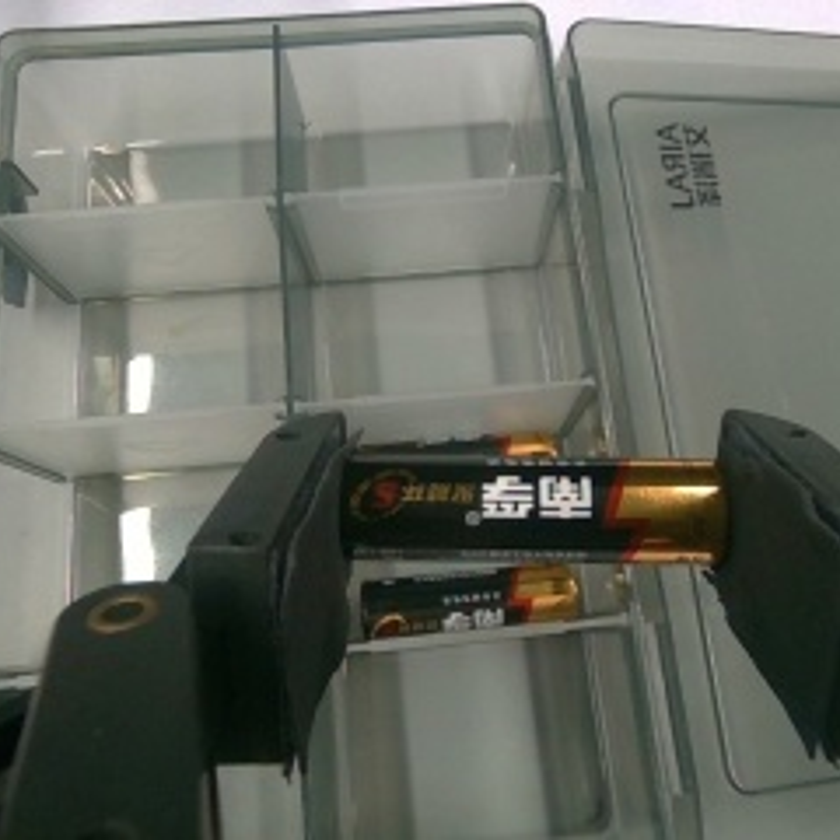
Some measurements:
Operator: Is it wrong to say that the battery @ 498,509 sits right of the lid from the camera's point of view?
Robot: yes
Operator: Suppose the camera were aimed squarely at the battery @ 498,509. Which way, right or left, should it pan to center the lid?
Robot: right
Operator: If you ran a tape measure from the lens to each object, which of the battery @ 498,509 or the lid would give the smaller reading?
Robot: the battery
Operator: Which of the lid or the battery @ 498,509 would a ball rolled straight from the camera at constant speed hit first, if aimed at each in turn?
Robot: the battery
